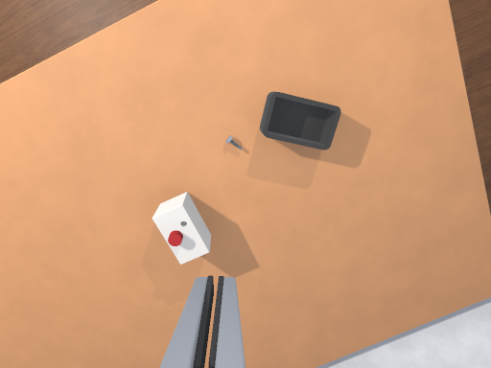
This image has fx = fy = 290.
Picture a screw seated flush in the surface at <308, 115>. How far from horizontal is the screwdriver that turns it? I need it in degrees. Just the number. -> 90
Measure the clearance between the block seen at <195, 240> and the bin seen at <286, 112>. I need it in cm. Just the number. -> 14.4
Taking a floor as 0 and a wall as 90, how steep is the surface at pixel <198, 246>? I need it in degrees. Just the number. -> 0
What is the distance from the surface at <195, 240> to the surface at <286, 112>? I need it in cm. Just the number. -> 22.3
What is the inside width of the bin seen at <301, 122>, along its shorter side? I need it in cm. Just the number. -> 4.9
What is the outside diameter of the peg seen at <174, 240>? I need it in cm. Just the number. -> 1.9
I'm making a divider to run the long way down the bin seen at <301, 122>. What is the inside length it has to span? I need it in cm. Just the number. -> 8.5
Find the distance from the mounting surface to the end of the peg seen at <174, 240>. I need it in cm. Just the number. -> 1.1
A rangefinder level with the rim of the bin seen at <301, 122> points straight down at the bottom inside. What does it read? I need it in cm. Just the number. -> 3.1
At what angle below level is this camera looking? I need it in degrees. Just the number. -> 71
